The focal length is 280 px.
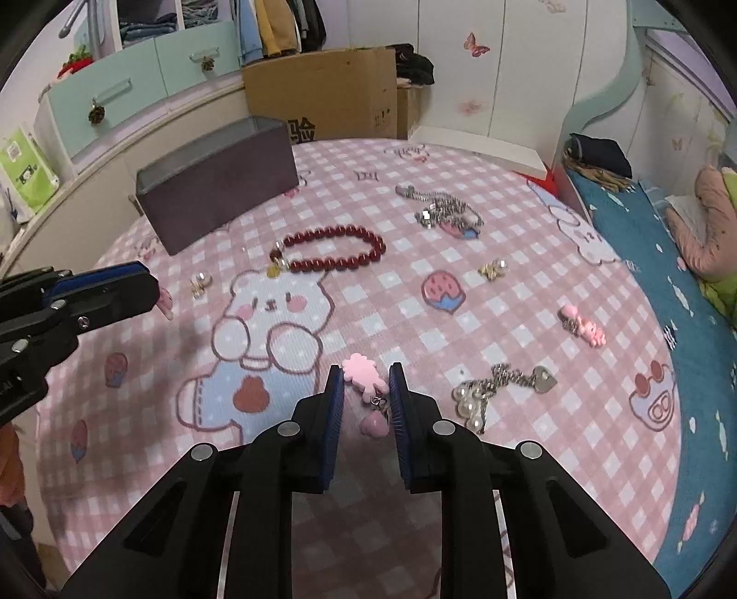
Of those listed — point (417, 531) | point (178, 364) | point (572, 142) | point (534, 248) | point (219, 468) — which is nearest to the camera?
point (219, 468)

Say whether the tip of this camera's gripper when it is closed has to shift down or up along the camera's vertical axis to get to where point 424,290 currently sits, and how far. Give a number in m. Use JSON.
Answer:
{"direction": "up", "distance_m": 0.047}

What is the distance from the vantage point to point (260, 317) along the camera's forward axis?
161 millimetres

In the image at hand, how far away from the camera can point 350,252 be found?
189 millimetres

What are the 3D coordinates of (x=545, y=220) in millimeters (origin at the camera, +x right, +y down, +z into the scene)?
(162, -77, 208)

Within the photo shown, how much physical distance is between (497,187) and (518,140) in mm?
1317

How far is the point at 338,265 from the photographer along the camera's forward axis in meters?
0.178

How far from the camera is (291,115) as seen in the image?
74.3cm

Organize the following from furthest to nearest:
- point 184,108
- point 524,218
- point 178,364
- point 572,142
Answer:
point 572,142
point 184,108
point 524,218
point 178,364

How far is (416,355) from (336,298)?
0.057 m

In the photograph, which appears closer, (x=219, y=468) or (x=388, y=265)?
(x=219, y=468)

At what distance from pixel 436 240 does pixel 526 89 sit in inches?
54.96

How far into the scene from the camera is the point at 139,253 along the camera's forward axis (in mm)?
215

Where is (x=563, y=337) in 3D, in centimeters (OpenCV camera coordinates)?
(12.0, 1.8, 14.0)

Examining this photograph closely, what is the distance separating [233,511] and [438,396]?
0.109 m

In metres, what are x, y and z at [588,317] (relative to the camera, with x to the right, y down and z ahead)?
(0.150, 0.006, 0.146)

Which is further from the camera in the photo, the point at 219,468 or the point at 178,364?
the point at 178,364

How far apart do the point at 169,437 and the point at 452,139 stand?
139.6 cm

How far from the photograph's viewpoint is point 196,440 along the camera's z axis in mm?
115

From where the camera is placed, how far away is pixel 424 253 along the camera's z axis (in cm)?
18.5

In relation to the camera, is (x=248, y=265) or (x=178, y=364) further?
(x=248, y=265)

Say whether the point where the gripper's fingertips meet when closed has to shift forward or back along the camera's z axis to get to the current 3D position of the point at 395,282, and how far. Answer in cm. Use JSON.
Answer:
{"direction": "forward", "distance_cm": 4.2}

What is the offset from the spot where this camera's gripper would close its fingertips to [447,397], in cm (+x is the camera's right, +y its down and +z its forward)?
(3.8, 0.6, -0.3)

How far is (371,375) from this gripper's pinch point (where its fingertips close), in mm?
6

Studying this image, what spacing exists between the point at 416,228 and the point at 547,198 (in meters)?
0.162

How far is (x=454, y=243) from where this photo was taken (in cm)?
19.0

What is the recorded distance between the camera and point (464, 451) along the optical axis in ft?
0.216
